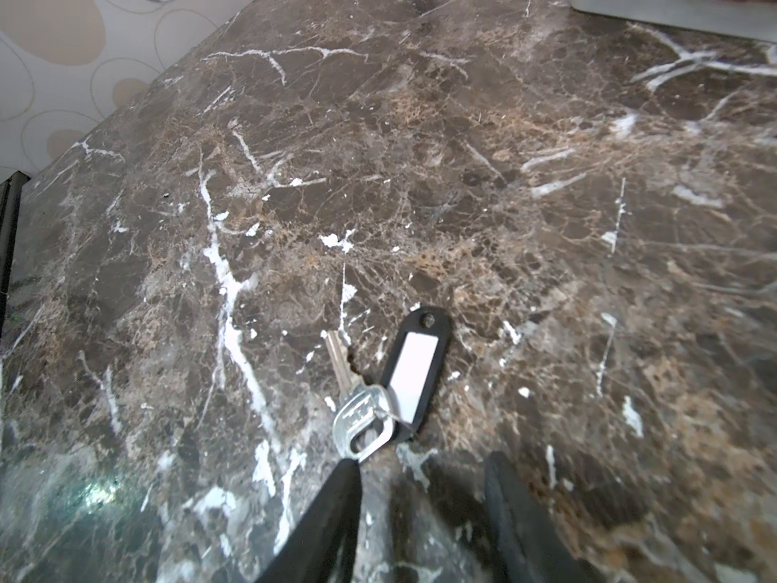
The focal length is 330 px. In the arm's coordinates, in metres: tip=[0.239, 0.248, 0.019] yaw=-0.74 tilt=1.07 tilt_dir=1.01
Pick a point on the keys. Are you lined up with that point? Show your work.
Keys: at (360, 421)
Spot straight below the gripper: (432, 479)
Offset right in the image: about -0.027 m
Offset up in the image: about 0.017 m
Image right, in the arm's axes = (cos(yaw), sin(yaw)) = (cos(-0.74), sin(-0.74)) = (0.738, -0.674)
Image up, in the arm's axes = (-sin(yaw), cos(yaw)) = (0.674, 0.738)
Move = offset right * image right + offset up * image up = -0.027 * (0.738, -0.674) + 0.017 * (0.674, 0.738) = (-0.008, 0.031) m
Goal = tip + move = (0.239, 0.248) + (-0.008, 0.031) = (0.231, 0.279) m
Length of the move = sqrt((-0.008)^2 + 0.031^2) = 0.032 m
Lined up (within 0.02 m)? 0.032 >= 0.02, so no
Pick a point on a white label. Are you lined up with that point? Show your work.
White label: at (413, 372)
Spot straight below the gripper: (432, 479)
Offset right in the image: about -0.006 m
Offset up in the image: about 0.032 m
Image right, in the arm's axes = (cos(yaw), sin(yaw)) = (cos(-0.74), sin(-0.74)) = (0.738, -0.674)
Image up, in the arm's axes = (-sin(yaw), cos(yaw)) = (0.674, 0.738)
Move = offset right * image right + offset up * image up = -0.006 * (0.738, -0.674) + 0.032 * (0.674, 0.738) = (0.017, 0.028) m
Goal = tip + move = (0.239, 0.248) + (0.017, 0.028) = (0.256, 0.276) m
Length of the move = sqrt(0.017^2 + 0.028^2) = 0.033 m
Lined up (within 0.02 m)? 0.033 >= 0.02, so no
